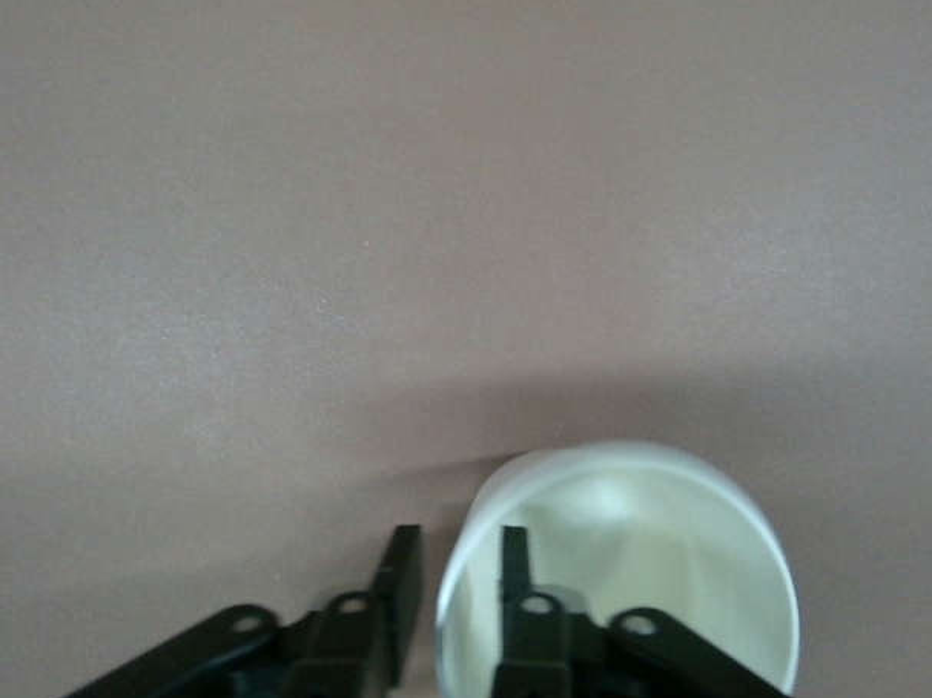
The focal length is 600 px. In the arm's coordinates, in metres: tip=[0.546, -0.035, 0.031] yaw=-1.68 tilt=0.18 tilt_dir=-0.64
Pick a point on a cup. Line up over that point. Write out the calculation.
Cup: pixel (636, 523)
Spot straight below the gripper: (458, 582)
Error right in the image: about 0.057 m
Error up in the image: about 0.009 m
Image right, in the arm's axes = (cos(yaw), sin(yaw)) = (cos(-1.68), sin(-1.68)) = (-0.109, -0.994)
Image up, in the arm's axes = (-sin(yaw), cos(yaw)) = (0.994, -0.109)
Move = error right * image right + error up * image up = 0.057 * (-0.109, -0.994) + 0.009 * (0.994, -0.109) = (0.003, -0.058) m
Target = tip + move = (0.546, -0.035) + (0.003, -0.058) = (0.549, -0.093) m
Distance to move = sqrt(0.003^2 + (-0.058)^2) = 0.058 m
Already lined up (within 0.02 m)? 0.058 >= 0.02, so no
